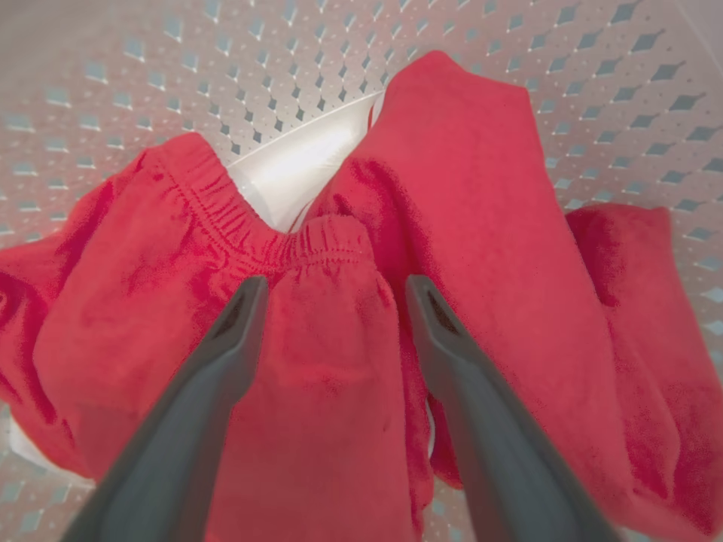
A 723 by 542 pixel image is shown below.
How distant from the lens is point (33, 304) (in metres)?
0.135

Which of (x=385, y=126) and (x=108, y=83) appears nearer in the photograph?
(x=108, y=83)

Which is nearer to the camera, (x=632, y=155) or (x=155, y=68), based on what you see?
(x=155, y=68)

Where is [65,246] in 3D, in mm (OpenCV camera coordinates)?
(-116, -10, 138)

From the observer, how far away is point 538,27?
14.2 centimetres

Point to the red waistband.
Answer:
(320, 245)

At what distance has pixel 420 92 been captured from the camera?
0.534 feet

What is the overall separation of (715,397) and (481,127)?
11.9 centimetres

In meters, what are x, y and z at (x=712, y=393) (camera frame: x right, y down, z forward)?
(0.113, 0.040, 0.119)

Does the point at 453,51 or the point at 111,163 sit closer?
the point at 111,163

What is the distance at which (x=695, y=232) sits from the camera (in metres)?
0.144

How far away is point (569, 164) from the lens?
174mm

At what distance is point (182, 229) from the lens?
138 millimetres

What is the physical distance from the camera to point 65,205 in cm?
13.4

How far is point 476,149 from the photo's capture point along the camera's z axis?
13.5 centimetres

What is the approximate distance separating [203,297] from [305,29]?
0.357 ft

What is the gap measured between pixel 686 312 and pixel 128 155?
0.214 metres

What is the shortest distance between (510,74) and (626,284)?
10.4cm
